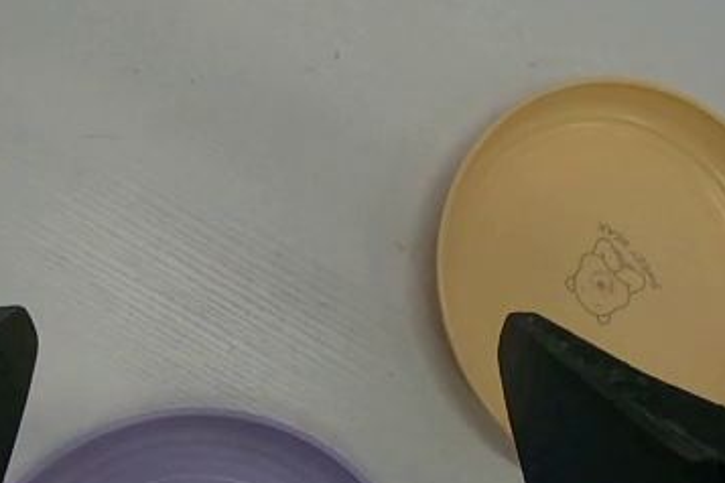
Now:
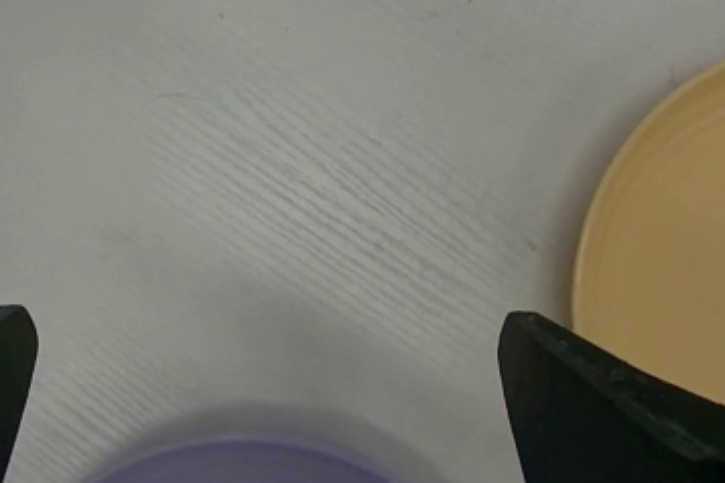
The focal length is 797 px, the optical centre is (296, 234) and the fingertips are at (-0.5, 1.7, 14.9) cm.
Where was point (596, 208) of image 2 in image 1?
[447, 214]
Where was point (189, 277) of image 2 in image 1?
[119, 287]
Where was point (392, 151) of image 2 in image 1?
[284, 177]
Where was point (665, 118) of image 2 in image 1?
[491, 141]
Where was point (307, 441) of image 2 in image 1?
[235, 414]
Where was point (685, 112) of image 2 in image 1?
[506, 137]
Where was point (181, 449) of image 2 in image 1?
[128, 426]
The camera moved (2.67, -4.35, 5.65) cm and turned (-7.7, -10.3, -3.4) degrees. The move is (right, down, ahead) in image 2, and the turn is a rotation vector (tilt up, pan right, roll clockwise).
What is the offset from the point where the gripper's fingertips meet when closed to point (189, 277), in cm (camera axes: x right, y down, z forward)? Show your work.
In image 1: (119, 287)
Lens distortion: small
Corrected for the turn = (119, 287) rotated by (7.7, 10.3, 3.4) degrees = (266, 173)
Parallax in y = 173 − 277 = -104 px
Pixels from centre = 173 − 234 = -61 px
Depth = (focal length × move down − pixels from centre × move ahead) / parallax = (797 × (-4.35) − (-61) × 5.65) / (-104) = (-3466.95 − (-344.65)) / (-104) = -3122.3 / (-104) = 30.0 cm
Right of the camera = (x − centre x) × depth / focal length = (189 − 296) × 30.0 / 797 = -4.0 cm
Down from the camera = (y − centre y) × depth / focal length = (277 − 234) × 30.0 / 797 = 1.6 cm
From the fingertips = (right, down, depth) − fingertips = (-4.0, 1.6, 30.0) − (-0.5, 1.7, 14.9) = (-3.5, -0.1, 15.1) cm
Between the fingers? no
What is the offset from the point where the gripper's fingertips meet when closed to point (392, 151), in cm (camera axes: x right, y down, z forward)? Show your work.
In image 1: (284, 177)
Lens distortion: small
Corrected for the turn = (284, 177) rotated by (7.7, 10.3, 3.4) degrees = (437, 70)
Parallax in y = 70 − 151 = -81 px
Pixels from centre = 70 − 234 = -164 px
Depth = (focal length × move down − pixels from centre × move ahead) / parallax = (797 × (-4.35) − (-164) × 5.65) / (-81) = (-3466.95 − (-926.6)) / (-81) = -2540.35 / (-81) = 31.4 cm
Right of the camera = (x − centre x) × depth / focal length = (392 − 296) × 31.4 / 797 = 3.8 cm
Down from the camera = (y − centre y) × depth / focal length = (151 − 234) × 31.4 / 797 = -3.3 cm
From the fingertips = (right, down, depth) − fingertips = (3.8, -3.3, 31.4) − (-0.5, 1.7, 14.9) = (4.3, -5.0, 16.5) cm
Between the fingers? no
